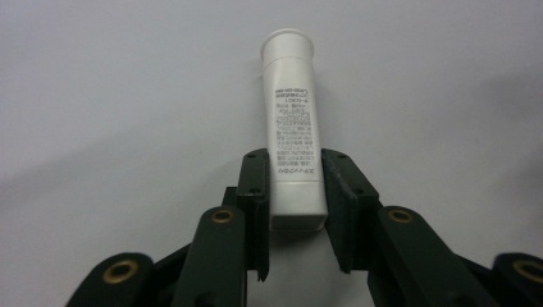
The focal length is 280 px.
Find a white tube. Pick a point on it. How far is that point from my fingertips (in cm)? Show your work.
Where the fingertips would meet: at (294, 172), depth ≈ 11.4 cm
White tube: at (293, 128), depth ≈ 9.1 cm
Ahead = object depth - fingertip depth = 9.1 - 11.4 = -2.3 cm
Right of the fingertips ≈ -0.2 cm
Down from the fingertips ≈ -1.6 cm
Distance = √(ahead² + right² + down²) = √((-2.3)² + (-0.2)² + (-1.6)²) = 2.8 cm
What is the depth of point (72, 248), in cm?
10.3
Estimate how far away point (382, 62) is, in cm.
16.3
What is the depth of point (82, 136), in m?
0.130
